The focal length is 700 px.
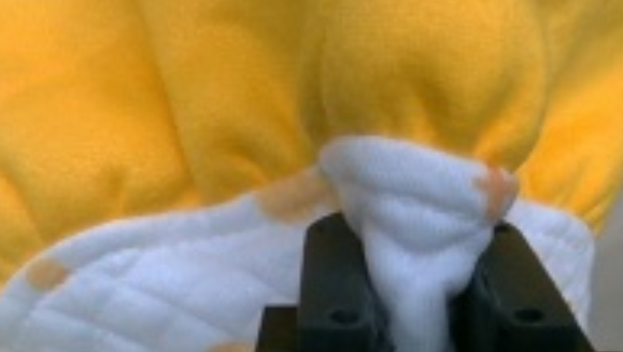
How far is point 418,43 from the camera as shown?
3.12 inches

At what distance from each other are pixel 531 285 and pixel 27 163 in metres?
0.085

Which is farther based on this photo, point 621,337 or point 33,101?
point 621,337

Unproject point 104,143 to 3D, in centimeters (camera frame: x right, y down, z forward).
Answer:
(-3.5, -0.5, 12.0)

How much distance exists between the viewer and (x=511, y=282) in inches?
3.19

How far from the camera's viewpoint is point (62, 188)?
4.50 inches

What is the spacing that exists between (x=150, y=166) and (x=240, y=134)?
0.065 feet

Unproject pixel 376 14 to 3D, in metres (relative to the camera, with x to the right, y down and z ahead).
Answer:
(0.007, -0.018, 0.079)

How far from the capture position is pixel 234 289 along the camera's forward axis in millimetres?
107

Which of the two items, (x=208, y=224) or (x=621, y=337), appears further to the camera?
(x=621, y=337)

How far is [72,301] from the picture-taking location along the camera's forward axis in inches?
4.31

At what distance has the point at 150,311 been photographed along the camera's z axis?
108 mm

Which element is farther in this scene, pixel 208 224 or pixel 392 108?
pixel 208 224

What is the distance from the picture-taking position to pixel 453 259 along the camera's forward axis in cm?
8.6

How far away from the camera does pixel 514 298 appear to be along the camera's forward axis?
78mm

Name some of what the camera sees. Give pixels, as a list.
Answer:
- white quilted cloth [137,311]
- yellow cloth [298,20]
